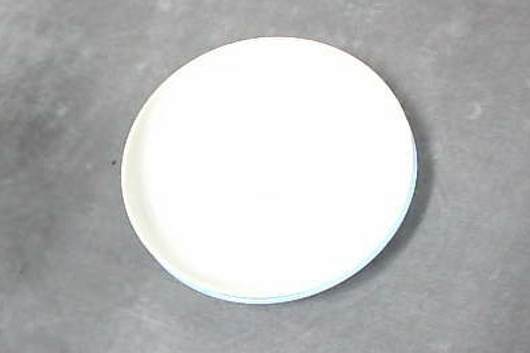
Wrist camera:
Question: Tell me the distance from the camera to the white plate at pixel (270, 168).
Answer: Maybe 44.4 centimetres.

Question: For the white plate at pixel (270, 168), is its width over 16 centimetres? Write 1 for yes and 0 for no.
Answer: 1

